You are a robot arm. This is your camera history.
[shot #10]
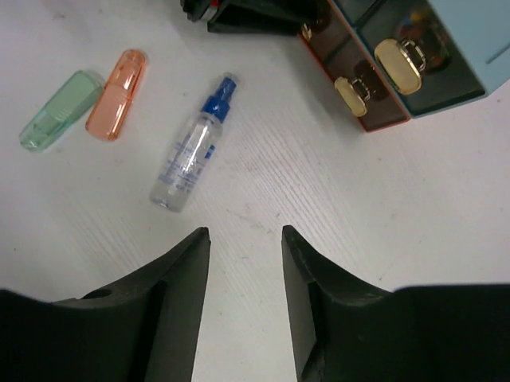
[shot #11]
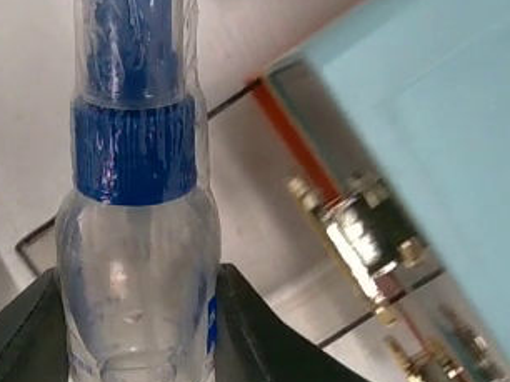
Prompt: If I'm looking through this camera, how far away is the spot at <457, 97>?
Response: Roughly 4.5in.

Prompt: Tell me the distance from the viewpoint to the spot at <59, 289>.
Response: Roughly 5.0in.

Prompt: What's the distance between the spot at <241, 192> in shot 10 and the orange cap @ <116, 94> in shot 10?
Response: Roughly 5.6in.

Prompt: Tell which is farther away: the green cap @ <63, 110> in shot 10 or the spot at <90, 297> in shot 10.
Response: The green cap @ <63, 110> in shot 10.

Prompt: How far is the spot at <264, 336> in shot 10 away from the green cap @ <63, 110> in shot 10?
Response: Roughly 11.0in.

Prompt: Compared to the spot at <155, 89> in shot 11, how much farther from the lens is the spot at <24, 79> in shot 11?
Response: Roughly 5.5in.

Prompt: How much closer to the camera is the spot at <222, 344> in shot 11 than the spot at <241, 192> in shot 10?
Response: 7.1in.

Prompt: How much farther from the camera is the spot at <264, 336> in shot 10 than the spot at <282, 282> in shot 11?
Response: 1.7in.

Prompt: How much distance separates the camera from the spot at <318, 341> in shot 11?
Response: Roughly 10.7in.

